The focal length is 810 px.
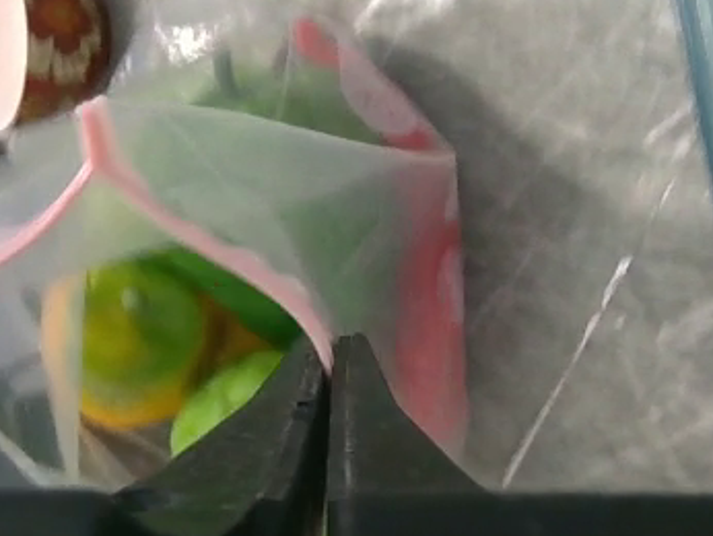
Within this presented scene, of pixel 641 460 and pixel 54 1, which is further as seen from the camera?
pixel 54 1

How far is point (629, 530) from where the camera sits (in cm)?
3.3

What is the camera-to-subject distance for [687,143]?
0.803ft

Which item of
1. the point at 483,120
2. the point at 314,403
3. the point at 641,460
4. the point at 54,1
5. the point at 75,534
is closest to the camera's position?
the point at 75,534

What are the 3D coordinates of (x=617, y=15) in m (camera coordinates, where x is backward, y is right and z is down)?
(-0.254, 0.083, -0.080)

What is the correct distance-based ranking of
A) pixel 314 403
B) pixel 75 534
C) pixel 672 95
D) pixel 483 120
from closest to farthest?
pixel 75 534, pixel 314 403, pixel 672 95, pixel 483 120

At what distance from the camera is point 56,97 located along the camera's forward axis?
1.506 feet

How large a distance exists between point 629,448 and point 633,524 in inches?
10.20

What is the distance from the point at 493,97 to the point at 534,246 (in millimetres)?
56

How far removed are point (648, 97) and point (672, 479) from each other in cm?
12.4

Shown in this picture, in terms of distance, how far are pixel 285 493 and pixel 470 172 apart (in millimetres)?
240

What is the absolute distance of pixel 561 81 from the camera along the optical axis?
0.273m

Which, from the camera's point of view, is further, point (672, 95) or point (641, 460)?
point (641, 460)

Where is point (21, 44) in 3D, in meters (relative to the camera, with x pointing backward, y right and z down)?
(-0.432, -0.180, -0.120)

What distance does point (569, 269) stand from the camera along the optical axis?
28.1cm

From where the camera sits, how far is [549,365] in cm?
29.3

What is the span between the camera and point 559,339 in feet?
0.944

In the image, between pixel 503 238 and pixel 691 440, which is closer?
pixel 691 440

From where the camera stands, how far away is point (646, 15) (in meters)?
0.247

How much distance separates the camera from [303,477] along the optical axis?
92 millimetres

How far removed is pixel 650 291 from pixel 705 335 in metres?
0.022

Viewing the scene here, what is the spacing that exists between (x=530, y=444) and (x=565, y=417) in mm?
20

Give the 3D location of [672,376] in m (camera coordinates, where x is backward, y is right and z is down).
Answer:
(-0.259, 0.102, 0.035)
